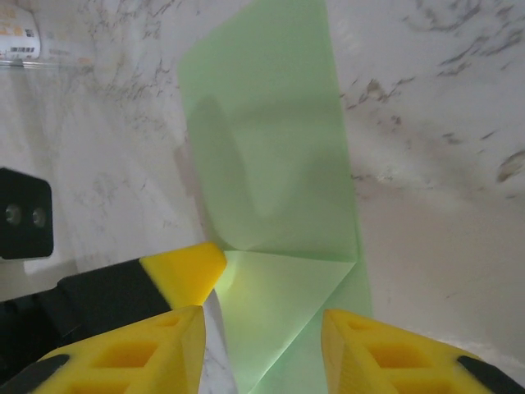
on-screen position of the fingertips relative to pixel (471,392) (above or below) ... above
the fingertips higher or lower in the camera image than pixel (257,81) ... lower
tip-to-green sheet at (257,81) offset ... 3 mm to the left / 60 mm up / 72 mm forward
